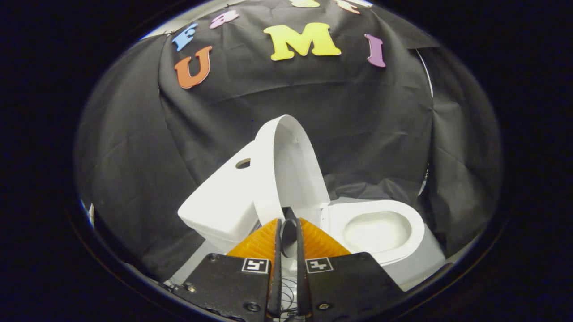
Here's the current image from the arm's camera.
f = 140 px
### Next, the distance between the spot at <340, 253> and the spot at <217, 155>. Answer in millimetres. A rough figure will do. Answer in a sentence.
From the spot at <340, 253> to the spot at <217, 155> it is 1064 mm.

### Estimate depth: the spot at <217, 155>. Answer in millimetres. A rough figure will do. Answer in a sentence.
The distance between the lens and the spot at <217, 155> is 963 mm.

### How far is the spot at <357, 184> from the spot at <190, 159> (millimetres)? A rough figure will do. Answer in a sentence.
A string stretched from the spot at <357, 184> to the spot at <190, 159> would measure 1407 mm.

